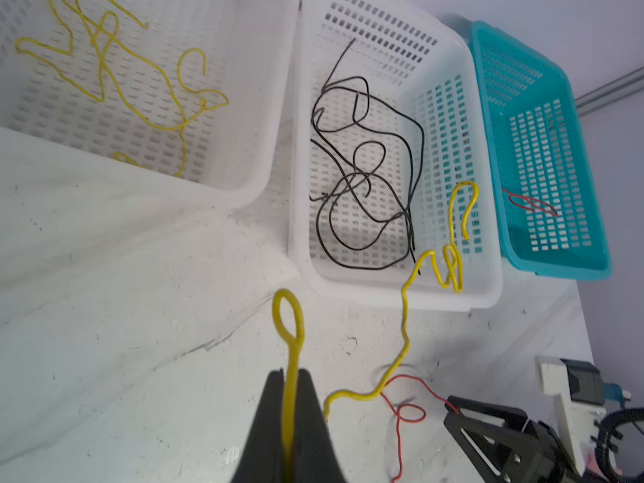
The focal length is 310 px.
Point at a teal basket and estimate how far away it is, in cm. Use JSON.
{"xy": [540, 167], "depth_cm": 55.6}
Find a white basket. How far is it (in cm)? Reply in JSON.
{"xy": [413, 58], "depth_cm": 44.5}
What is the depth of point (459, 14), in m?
0.486
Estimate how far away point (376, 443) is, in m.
0.356
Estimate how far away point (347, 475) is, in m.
0.334
